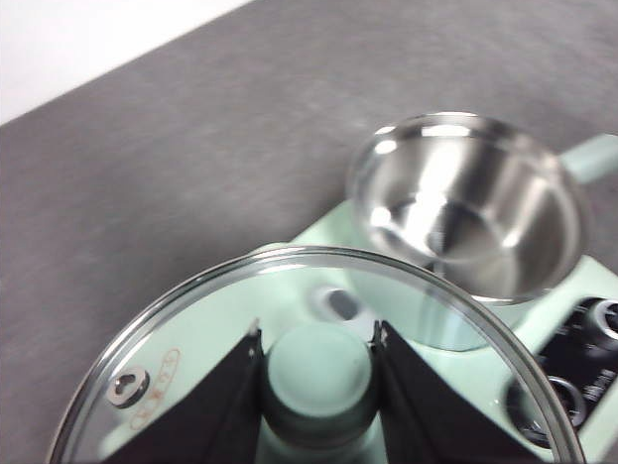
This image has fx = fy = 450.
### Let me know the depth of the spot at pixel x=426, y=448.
7.6 cm

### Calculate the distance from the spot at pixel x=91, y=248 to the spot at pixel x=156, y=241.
6.1 cm

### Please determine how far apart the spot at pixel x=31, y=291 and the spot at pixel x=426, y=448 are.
44.1 cm

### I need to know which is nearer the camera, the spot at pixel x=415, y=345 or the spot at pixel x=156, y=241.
the spot at pixel x=415, y=345

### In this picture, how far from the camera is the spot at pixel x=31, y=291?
42.1 cm

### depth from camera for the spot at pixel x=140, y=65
59.0 cm

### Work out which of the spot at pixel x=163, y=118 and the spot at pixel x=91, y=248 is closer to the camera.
the spot at pixel x=91, y=248

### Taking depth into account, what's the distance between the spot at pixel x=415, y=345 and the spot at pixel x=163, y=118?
46.4 cm

